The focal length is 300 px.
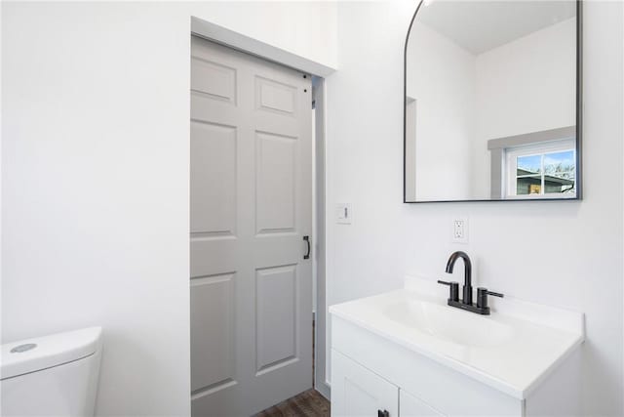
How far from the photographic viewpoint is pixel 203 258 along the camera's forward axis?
5.06 ft

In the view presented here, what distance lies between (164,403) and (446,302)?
1181mm

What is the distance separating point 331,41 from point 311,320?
1.74 m

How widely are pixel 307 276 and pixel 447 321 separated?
1.01 m

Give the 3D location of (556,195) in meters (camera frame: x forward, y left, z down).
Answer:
(0.93, -0.76, -0.04)

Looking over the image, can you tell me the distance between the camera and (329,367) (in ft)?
6.08

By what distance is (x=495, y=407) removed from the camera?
0.66 metres

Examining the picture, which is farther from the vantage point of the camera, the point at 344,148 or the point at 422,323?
the point at 344,148

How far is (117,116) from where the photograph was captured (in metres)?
1.10

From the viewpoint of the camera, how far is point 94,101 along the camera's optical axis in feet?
3.47

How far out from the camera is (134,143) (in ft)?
3.69

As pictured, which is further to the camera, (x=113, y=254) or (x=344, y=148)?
(x=344, y=148)

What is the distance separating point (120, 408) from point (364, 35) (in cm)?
202

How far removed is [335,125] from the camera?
1.81 meters

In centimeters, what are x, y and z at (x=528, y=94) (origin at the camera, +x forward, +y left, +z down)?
(100, -72, -38)

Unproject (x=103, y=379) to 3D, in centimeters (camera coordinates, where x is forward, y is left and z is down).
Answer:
(108, 75, 61)

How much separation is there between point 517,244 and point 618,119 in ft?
1.46

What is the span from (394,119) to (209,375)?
1.60 meters

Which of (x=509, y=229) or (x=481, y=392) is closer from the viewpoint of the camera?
(x=481, y=392)

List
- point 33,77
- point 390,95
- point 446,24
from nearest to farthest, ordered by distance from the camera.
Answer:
point 33,77
point 446,24
point 390,95

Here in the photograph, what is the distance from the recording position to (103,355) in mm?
1079

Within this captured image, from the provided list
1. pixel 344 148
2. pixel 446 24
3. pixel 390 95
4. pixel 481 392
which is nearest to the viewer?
pixel 481 392

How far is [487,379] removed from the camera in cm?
66
